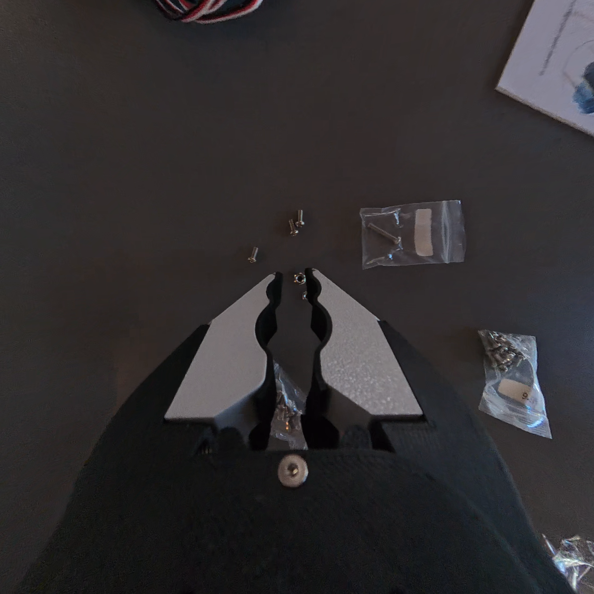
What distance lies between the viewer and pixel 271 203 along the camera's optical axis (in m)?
0.156

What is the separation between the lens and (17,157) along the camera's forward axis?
149 millimetres

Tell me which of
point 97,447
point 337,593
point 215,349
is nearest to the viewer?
point 337,593

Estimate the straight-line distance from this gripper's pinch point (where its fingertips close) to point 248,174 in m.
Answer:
0.069

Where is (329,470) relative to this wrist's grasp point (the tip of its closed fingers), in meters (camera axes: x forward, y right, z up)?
(-0.103, 0.008, -0.048)

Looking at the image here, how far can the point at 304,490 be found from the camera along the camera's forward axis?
0.048 metres

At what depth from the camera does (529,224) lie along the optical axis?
162 millimetres

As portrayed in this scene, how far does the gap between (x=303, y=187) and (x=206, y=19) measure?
0.099 m

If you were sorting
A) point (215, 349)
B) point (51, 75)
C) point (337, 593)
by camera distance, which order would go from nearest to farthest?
point (337, 593) → point (215, 349) → point (51, 75)

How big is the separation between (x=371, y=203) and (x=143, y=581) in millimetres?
173

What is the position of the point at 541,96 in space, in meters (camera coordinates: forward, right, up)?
(0.157, 0.154, 0.126)

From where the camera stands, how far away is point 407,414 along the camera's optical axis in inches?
2.54

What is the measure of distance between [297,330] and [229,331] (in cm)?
7.4

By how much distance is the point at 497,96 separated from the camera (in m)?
0.156

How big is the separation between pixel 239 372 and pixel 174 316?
0.103 meters

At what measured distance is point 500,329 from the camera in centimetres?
16.5

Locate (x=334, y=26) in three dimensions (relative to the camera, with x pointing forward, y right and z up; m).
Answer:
(0.151, 0.023, 0.164)

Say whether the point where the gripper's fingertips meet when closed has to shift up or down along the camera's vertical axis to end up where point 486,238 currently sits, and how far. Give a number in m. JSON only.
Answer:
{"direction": "up", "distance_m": 0.025}

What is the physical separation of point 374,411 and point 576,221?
0.672ft

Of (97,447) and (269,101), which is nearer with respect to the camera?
(97,447)

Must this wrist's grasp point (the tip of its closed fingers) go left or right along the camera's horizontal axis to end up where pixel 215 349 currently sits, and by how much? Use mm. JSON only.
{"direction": "left", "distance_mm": 26}

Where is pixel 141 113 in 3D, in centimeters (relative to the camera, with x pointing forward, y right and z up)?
(15.0, -9.4, 11.1)

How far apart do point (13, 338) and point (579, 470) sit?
0.384 metres

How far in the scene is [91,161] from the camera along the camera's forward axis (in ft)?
0.495

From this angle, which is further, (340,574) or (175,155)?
(175,155)

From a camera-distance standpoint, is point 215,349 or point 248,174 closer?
point 215,349

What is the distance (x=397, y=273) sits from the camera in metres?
0.161
